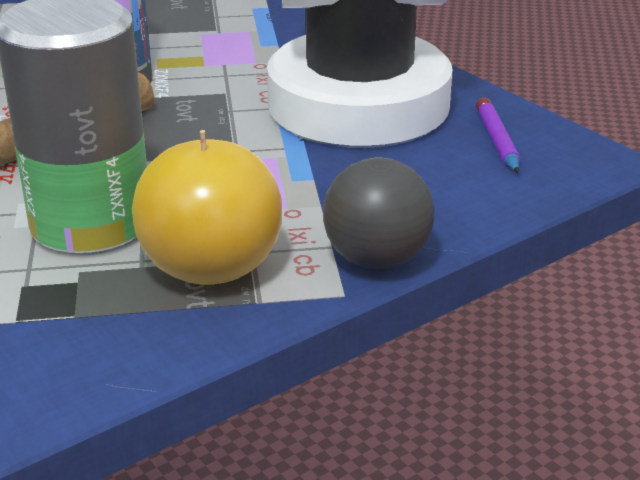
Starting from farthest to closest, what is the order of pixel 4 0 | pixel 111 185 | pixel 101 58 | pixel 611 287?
pixel 611 287, pixel 4 0, pixel 111 185, pixel 101 58

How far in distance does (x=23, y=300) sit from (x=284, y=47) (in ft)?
0.889

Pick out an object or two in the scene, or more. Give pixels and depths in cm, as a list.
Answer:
- ball (378, 213): 52.3 cm

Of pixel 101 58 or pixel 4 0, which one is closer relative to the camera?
pixel 101 58

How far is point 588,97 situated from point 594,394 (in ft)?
3.019

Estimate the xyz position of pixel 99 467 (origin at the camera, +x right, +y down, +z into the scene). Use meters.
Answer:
(-0.095, 0.098, 0.468)

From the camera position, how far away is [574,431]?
4.403ft

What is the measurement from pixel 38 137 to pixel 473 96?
32.2 cm

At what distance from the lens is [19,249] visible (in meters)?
0.575

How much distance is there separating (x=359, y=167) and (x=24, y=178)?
17.2cm

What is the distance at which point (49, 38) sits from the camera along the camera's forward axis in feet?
1.657

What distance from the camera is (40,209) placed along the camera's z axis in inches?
21.95

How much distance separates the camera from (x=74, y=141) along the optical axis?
0.531 meters

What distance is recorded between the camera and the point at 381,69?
0.670 metres

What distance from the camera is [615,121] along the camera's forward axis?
207.1 cm

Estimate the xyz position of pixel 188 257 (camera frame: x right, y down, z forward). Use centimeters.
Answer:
(-6.2, 0.8, 51.2)

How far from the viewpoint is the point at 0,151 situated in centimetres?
63.8

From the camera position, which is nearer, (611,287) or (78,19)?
(78,19)
